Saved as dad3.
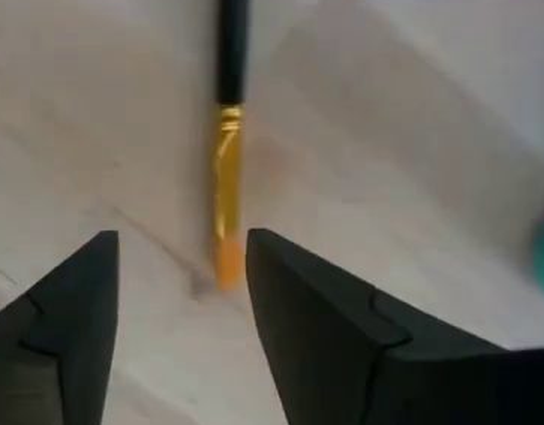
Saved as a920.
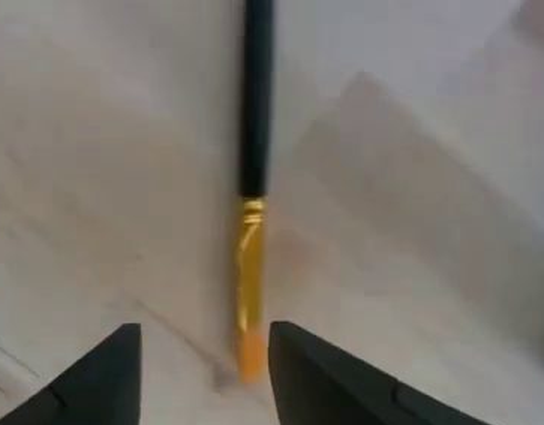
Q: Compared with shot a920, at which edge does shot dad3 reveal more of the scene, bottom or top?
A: bottom
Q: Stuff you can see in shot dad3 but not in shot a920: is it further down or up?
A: down
